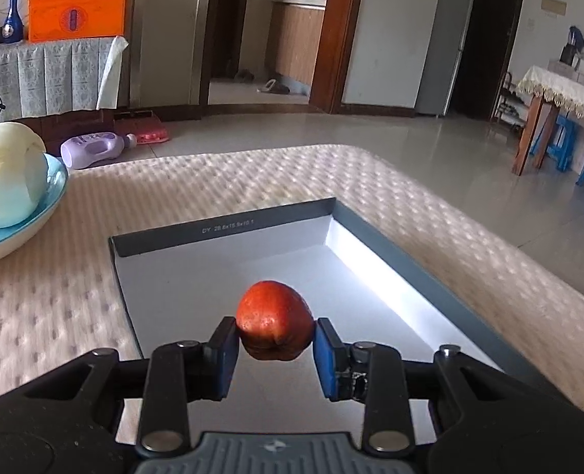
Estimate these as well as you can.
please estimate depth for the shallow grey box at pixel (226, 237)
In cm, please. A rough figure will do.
26 centimeters
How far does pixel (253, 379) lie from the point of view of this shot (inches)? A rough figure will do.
8 inches
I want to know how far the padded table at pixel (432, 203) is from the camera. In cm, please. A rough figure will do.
42 centimeters
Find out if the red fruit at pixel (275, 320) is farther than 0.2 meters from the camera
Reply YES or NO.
NO
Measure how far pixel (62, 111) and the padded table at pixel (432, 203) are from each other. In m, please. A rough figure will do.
1.50 meters
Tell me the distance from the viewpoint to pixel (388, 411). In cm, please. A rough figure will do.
7 centimeters
